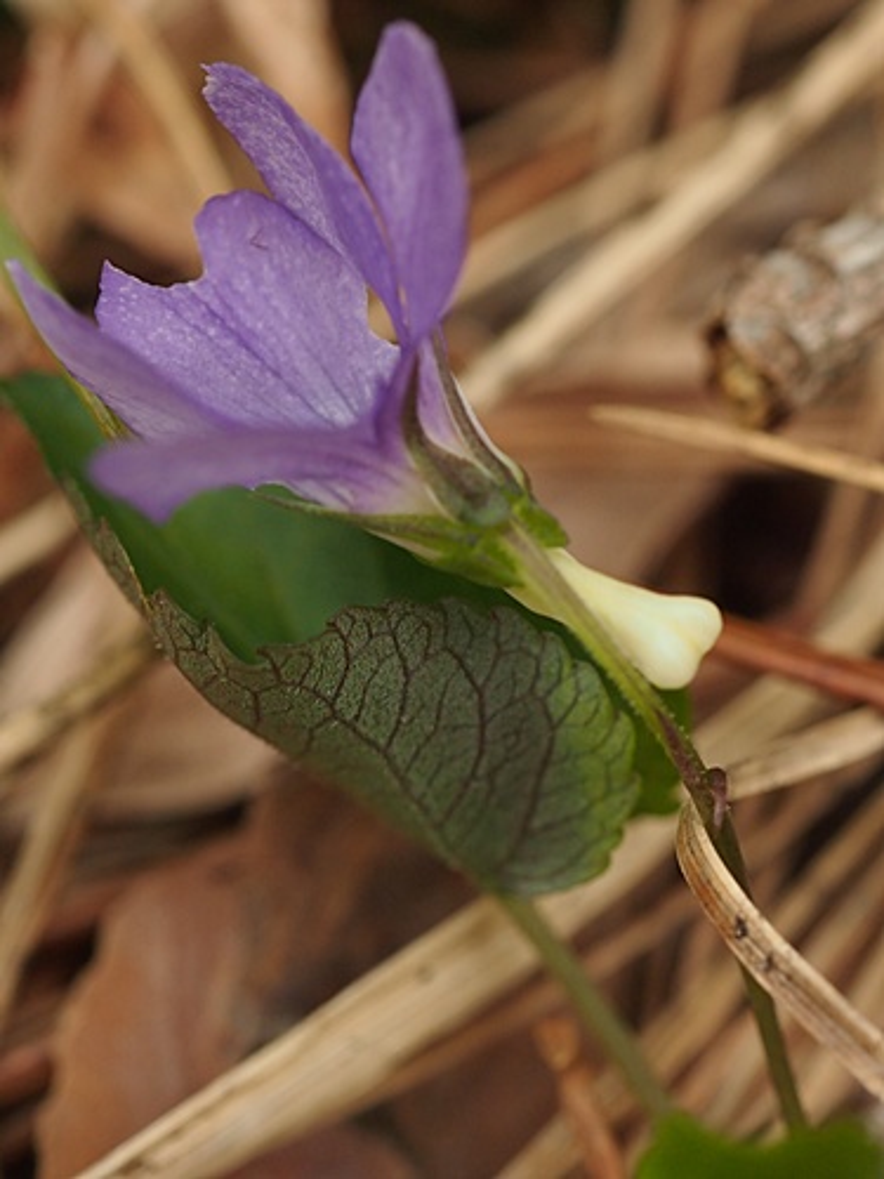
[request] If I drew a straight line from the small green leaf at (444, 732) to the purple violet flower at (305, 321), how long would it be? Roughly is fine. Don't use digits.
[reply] Two centimetres
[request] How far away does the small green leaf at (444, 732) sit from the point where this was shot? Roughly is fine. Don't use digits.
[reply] Twelve centimetres
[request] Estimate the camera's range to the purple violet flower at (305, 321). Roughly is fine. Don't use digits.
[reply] Eleven centimetres
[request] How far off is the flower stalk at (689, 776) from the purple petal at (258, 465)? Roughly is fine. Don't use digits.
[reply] Two centimetres
